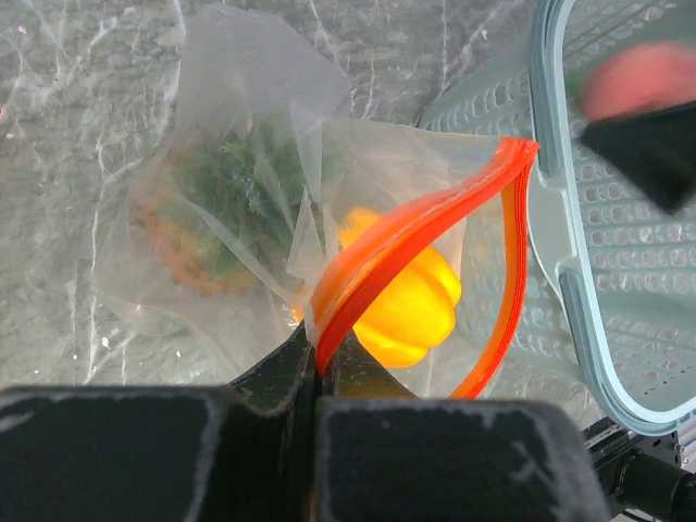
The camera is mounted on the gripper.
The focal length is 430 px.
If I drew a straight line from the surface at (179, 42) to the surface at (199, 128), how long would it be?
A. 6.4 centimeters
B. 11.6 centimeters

A.

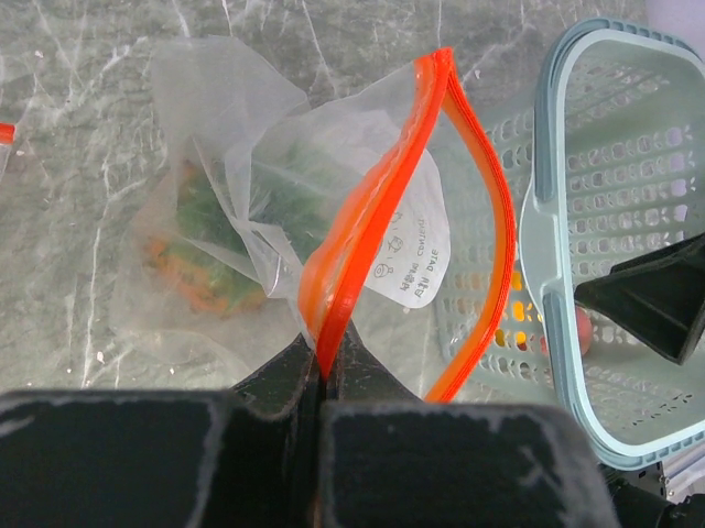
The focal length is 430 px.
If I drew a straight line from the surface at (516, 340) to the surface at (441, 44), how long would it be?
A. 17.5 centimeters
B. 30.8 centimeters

B.

